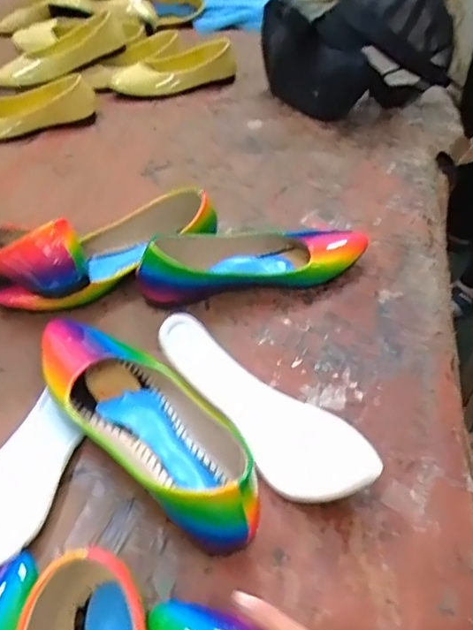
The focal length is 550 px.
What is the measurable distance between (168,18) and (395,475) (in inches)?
53.32

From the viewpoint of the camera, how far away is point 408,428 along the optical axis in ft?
1.50

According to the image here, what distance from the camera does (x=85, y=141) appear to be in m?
0.88

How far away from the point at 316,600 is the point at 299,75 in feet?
2.71

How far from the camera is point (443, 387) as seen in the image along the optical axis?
49.1cm

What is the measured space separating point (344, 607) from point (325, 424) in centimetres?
13.4

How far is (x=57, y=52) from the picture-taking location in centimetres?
97.3

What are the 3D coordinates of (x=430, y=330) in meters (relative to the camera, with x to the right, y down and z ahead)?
(0.192, 0.015, 0.550)

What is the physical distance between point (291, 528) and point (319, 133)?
2.184 ft

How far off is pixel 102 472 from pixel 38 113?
661mm

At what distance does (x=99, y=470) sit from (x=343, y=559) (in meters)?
0.19

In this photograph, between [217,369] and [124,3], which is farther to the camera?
[124,3]

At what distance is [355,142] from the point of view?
85.2 centimetres

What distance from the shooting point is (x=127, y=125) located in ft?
3.04

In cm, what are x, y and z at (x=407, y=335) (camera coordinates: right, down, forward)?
(16.9, 2.0, 54.9)

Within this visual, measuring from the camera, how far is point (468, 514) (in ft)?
1.31

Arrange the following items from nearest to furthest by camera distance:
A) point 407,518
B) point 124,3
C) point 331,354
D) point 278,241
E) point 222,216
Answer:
point 407,518 → point 331,354 → point 278,241 → point 222,216 → point 124,3

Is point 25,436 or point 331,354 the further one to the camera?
point 331,354

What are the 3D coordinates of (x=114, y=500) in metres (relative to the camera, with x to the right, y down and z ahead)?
(-0.090, 0.137, 0.403)

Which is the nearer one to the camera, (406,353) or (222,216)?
(406,353)

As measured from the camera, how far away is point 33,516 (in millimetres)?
374

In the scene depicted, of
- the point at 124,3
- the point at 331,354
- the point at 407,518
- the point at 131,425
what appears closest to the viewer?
the point at 407,518

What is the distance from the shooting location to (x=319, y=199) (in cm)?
75.6
